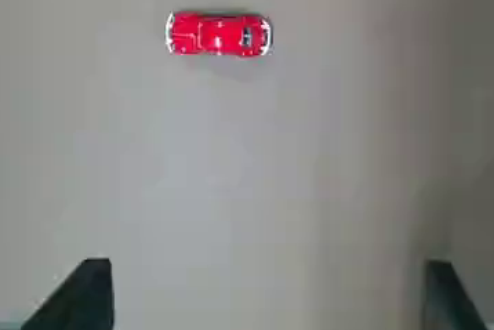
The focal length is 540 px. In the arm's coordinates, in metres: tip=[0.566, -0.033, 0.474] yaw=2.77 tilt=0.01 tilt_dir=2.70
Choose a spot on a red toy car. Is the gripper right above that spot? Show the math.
Red toy car: pixel (243, 36)
Where the gripper would land: (293, 87)
Offset right in the picture ≈ -0.053 m
Offset up in the picture ≈ 0.060 m
Picture right, in the arm's axes = (cos(yaw), sin(yaw)) = (cos(2.77), sin(2.77)) = (-0.932, 0.363)
Picture up, in the arm's axes = (-sin(yaw), cos(yaw)) = (-0.363, -0.932)
Move = offset right × picture right + offset up × picture up = -0.053 × (-0.932, 0.363) + 0.060 × (-0.363, -0.932) = (0.028, -0.075) m
New position = tip + move = (0.566, -0.033) + (0.028, -0.075) = (0.594, -0.108) m
Length of the move = √(0.028² + (-0.075)²) = 0.080 m
Lined up (within 0.02 m)? 0.080 ≥ 0.02, so no
